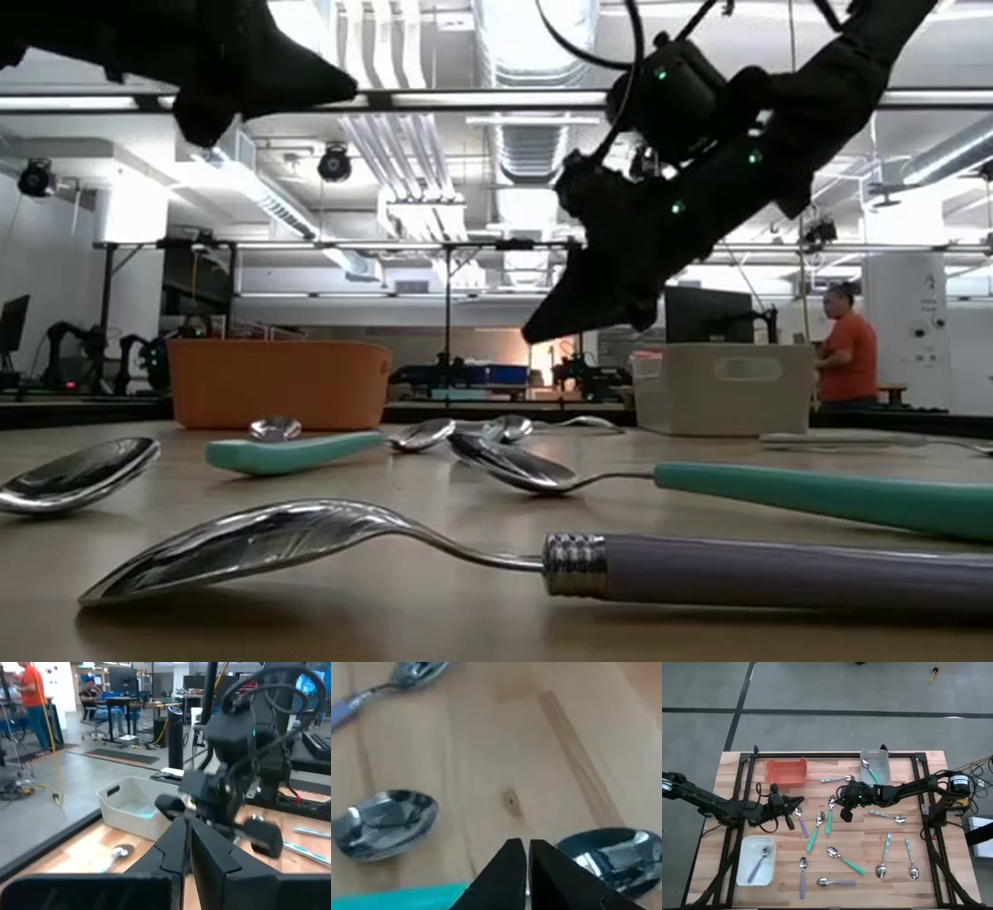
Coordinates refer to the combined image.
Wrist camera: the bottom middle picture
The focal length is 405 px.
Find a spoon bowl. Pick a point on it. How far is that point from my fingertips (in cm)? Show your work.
Where the fingertips would meet: pixel (533, 859), depth ≈ 10.9 cm
Spoon bowl: pixel (615, 856), depth ≈ 17.5 cm
Forward = object depth - fingertip depth = 17.5 - 10.9 = 6.6 cm
Right of the fingertips ≈ 4.2 cm
Down from the fingertips ≈ 1.0 cm
Distance = √(forward² + right² + down²) = √(6.6² + 4.2² + 1.0²) = 7.9 cm
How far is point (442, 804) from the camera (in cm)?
21.1
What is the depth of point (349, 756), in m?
0.234
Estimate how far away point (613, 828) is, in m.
0.189
